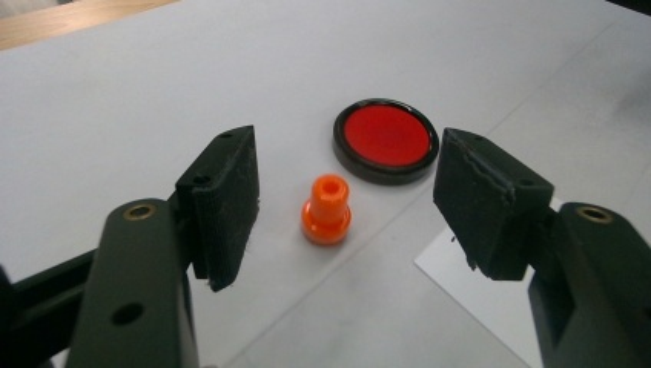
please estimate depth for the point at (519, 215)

Somewhere near 8.1 cm.

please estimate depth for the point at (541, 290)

Somewhere near 7.7 cm.

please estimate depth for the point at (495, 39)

Somewhere near 32.7 cm.

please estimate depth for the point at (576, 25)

Somewhere near 36.0 cm.

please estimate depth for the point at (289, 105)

Somewhere near 24.1 cm.

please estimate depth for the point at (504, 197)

Somewhere near 8.2 cm.

